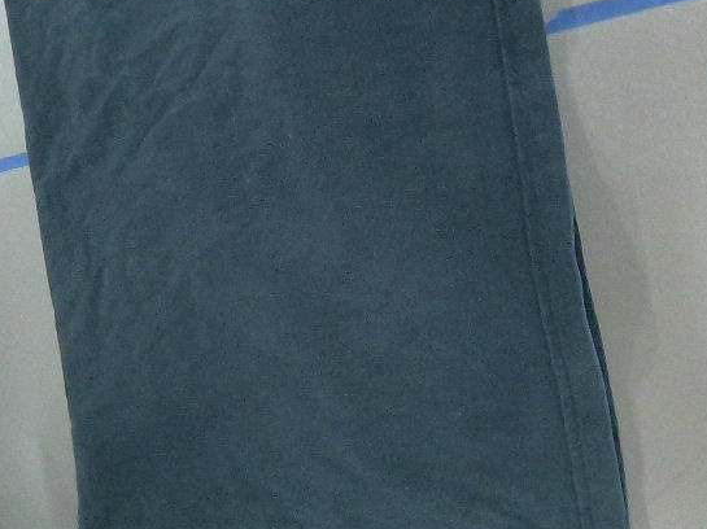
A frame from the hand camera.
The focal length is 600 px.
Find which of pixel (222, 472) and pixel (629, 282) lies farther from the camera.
Pixel (222, 472)

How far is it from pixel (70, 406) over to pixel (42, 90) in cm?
22.8 cm

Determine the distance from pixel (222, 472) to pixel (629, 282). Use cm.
26.5 cm

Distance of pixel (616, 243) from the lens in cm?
29.3 cm

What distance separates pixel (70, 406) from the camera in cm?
43.4 cm

